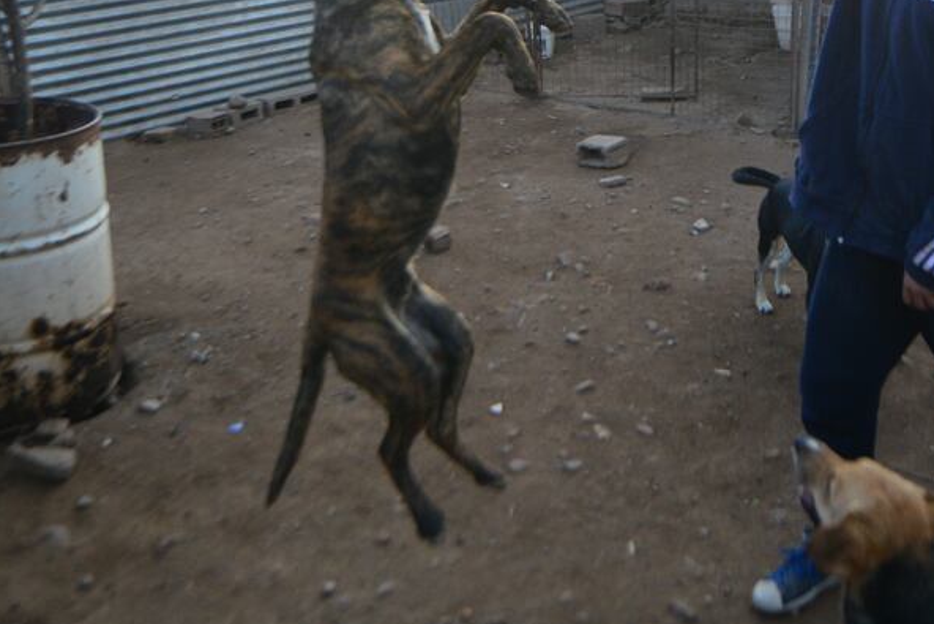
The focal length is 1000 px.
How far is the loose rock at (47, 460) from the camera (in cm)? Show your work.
Edges: (7, 452), (78, 456)
Actual size ~ 25.9 cm
Size in the image = sqrt((78 - 7)**2 + (456 - 452)**2) = 71 px
Distance = focal length * actual size / size in the image = 1000 * 25.9 / 71 = 364.8 cm
